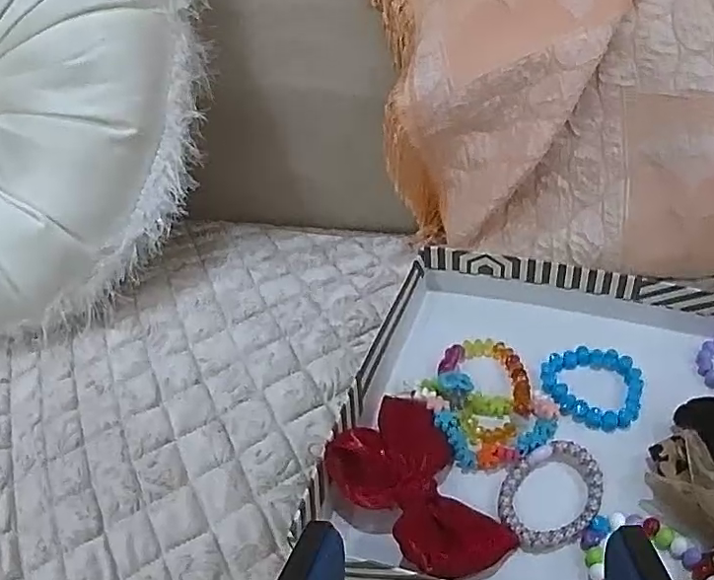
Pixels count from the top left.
### Which has more distance from the camera: point <72, 328> or point <117, 548>?
My answer is point <72, 328>.

### What's the depth of point <429, 108> in this frame in centimeters?
About 39.3 centimetres.

### Please report the distance between the lens and point <509, 400>. (in centimeters)
Close to 33.4 centimetres.

### what is distance between point <509, 400> and point <429, 108>
(in centimeters)
About 19.7 centimetres, straight-line.

### What is the true 3D distance from point <72, 328> to point <602, 295> in centimeters?
Somewhere around 39.8 centimetres.

### Is point <147, 342> nearer than 20 centimetres to the camera or not? Reply YES or NO.
NO

### Camera-to-point <602, 295> range in centimeters?
I'd say 37.7 centimetres.

### Please compute the straight-line distance between point <117, 548> and point <147, 342>. (in centimeters)
~16.8 centimetres

